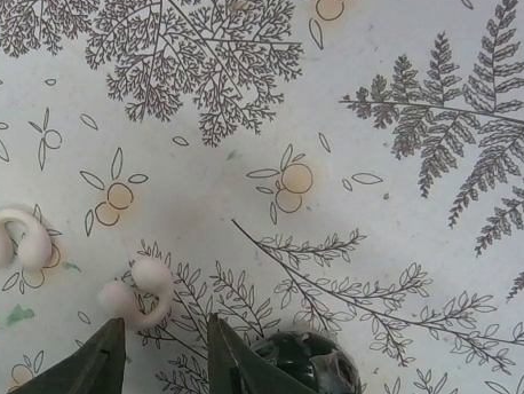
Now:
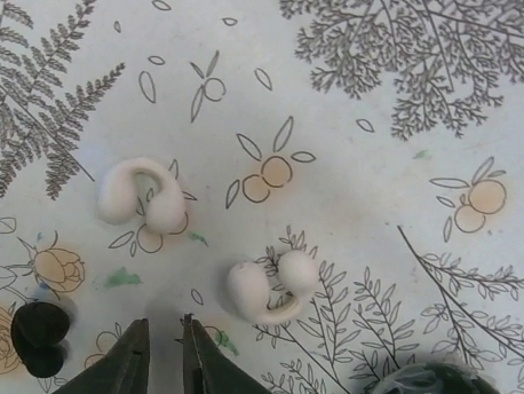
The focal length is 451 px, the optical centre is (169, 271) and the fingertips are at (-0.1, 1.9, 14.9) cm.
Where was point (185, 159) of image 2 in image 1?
[44, 201]
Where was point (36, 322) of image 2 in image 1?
out of view
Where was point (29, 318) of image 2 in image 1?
out of view
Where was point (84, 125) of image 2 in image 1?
out of view
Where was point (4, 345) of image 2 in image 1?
out of view
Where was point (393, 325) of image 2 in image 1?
[253, 307]
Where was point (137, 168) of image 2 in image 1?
[4, 219]
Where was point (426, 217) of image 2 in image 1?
[252, 206]
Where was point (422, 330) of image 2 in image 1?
[279, 306]
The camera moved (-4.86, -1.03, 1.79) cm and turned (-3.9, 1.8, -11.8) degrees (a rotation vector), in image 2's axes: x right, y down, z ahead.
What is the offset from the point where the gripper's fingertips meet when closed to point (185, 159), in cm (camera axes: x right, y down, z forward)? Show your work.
Match in image 1: (44, 201)
Lens distortion: small
Corrected for the turn = (44, 201) rotated by (3.9, -1.8, 11.8) degrees = (47, 142)
Shift in x = 47 - 185 = -138 px
Pixels from centre = 47 - 169 = -122 px
Depth = (focal length · move right - pixels from centre · move ahead) / shift = (451 · (-4.86) - (-122) · 1.79) / (-138) = (-2191.86 - (-218.38)) / (-138) = -1973.48 / (-138) = 14.3 cm
Right of the camera = (x - centre x) · depth / focal length = (185 - 169) · 14.3 / 451 = 0.5 cm
Down from the camera = (y - centre y) · depth / focal length = (159 - 271) · 14.3 / 451 = -3.6 cm
From the fingertips = (right, down, depth) - fingertips = (0.5, -3.6, 14.3) - (-0.1, 1.9, 14.9) = (0.6, -5.5, -0.6) cm
Would closing now pinch that exact spot? no
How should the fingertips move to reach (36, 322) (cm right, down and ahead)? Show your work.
Match in image 1: out of view, so can't triangulate
Depth by eye ≈ 15.3 cm
Right of the camera = (x - centre x) · depth / focal length = (36 - 169) · 15.3 / 451 = -4.5 cm
Down from the camera = (y - centre y) · depth / focal length = (322 - 271) · 15.3 / 451 = 1.7 cm
From the fingertips = (right, down, depth) - fingertips = (-4.5, 1.7, 15.3) - (-0.1, 1.9, 14.9) = (-4.4, -0.2, 0.4) cm
Would closing now pinch that exact spot? maybe
